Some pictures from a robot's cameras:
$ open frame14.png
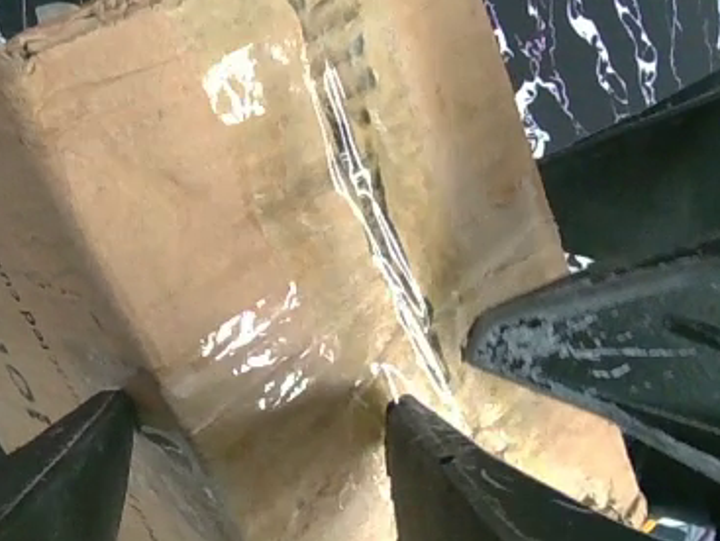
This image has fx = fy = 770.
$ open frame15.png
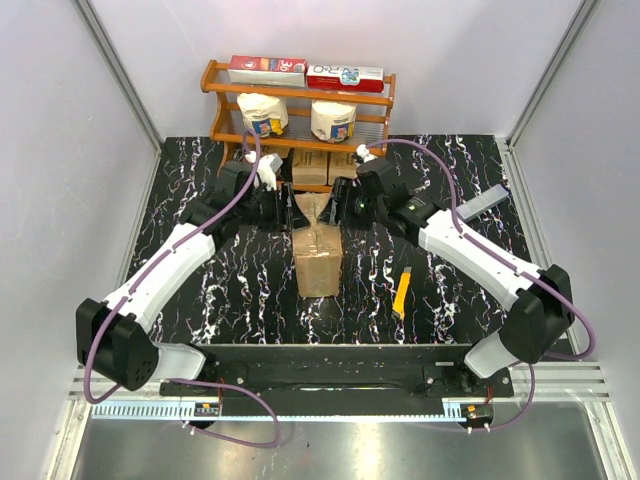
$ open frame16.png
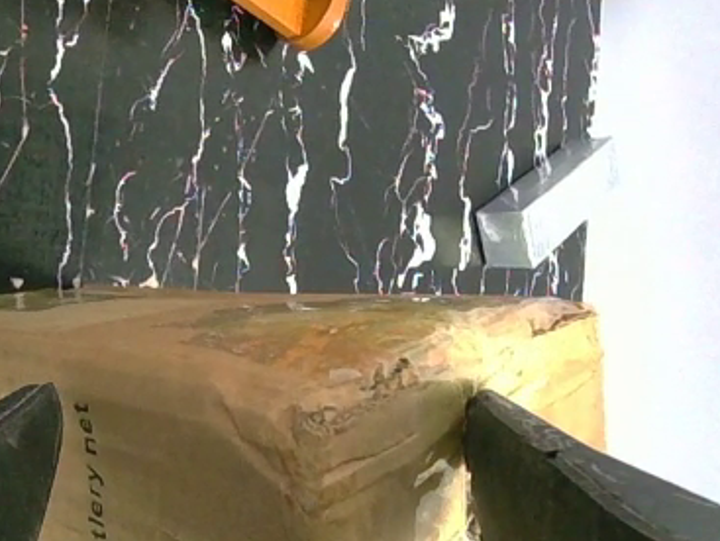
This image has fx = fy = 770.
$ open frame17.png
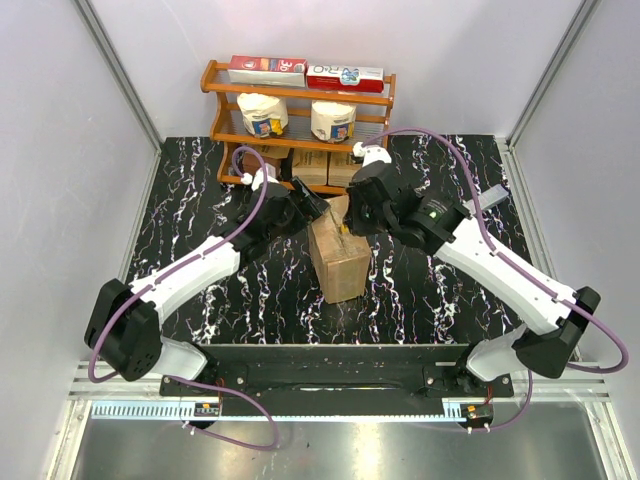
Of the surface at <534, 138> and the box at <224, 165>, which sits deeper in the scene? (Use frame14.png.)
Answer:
The more distant is the surface at <534, 138>.
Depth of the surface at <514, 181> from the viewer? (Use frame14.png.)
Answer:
Estimated at 17.5 cm.
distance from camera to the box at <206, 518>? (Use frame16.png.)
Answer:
About 12.2 cm.
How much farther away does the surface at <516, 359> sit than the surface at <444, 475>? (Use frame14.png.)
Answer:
My estimate is 4.6 cm.
